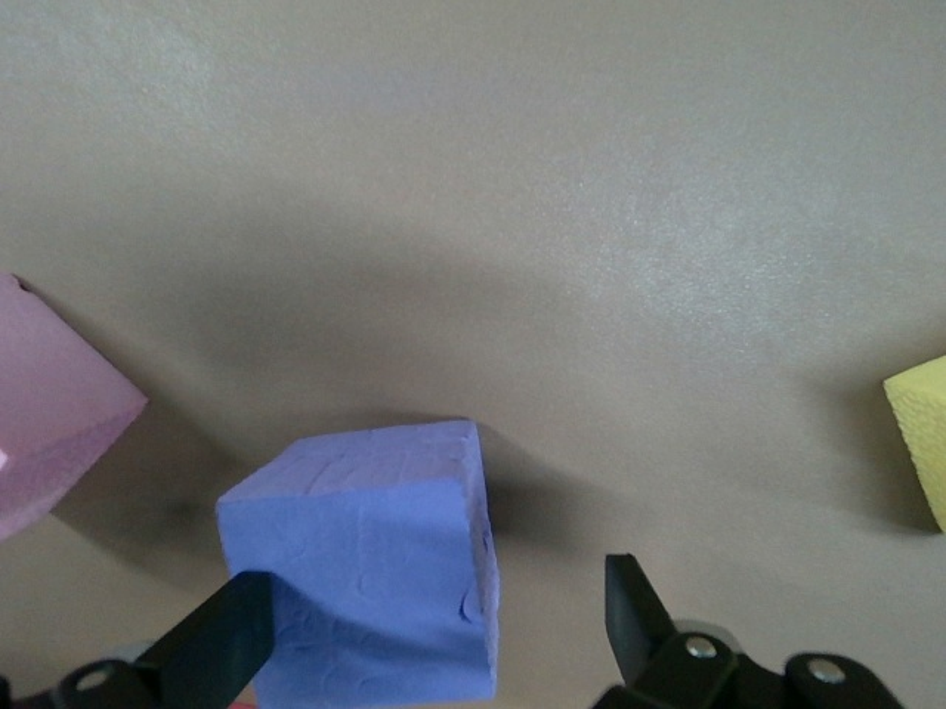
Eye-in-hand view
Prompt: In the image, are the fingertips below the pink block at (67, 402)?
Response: yes

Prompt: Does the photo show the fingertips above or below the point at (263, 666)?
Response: above

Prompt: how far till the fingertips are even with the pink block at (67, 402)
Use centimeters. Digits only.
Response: 0.9

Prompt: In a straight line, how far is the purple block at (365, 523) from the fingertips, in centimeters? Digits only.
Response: 4.1

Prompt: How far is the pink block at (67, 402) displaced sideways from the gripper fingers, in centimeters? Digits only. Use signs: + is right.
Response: -10.9

